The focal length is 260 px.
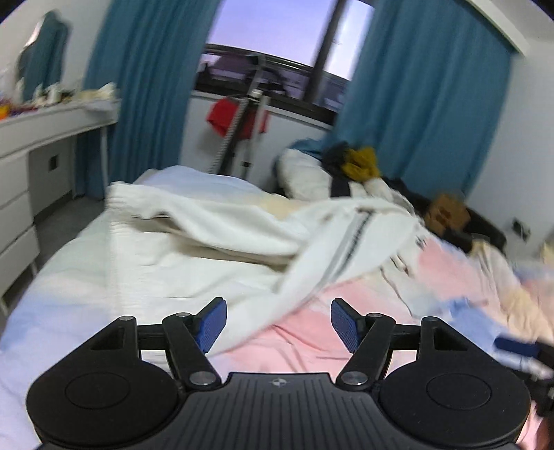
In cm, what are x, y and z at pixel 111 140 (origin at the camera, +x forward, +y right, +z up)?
(145.8, -118.0, 71.7)

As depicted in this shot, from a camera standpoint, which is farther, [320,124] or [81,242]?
[320,124]

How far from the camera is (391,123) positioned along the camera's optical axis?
1.550 m

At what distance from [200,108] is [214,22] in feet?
2.128

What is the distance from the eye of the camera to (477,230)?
1505 millimetres

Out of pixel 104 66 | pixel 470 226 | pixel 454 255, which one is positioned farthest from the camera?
pixel 470 226

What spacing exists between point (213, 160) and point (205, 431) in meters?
1.828

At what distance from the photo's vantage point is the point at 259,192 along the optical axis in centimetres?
70.3

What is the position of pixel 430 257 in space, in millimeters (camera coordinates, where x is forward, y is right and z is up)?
(739, 489, -48)

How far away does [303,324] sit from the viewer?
0.387 metres

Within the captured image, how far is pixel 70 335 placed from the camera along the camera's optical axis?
0.712ft

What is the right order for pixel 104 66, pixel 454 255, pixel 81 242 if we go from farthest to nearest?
1. pixel 104 66
2. pixel 454 255
3. pixel 81 242

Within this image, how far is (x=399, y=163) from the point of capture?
5.687 feet

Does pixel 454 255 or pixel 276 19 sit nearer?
pixel 454 255

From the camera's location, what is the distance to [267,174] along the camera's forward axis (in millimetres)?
1745

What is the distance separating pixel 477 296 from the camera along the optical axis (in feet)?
2.081

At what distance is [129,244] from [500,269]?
1.211m

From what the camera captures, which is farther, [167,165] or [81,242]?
[167,165]

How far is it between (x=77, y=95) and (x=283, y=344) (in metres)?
1.724

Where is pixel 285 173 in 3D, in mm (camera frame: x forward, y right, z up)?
(1318, 33, 352)

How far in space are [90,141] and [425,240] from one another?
208.4 cm

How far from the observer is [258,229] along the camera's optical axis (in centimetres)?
43.6

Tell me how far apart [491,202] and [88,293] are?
2.392 metres
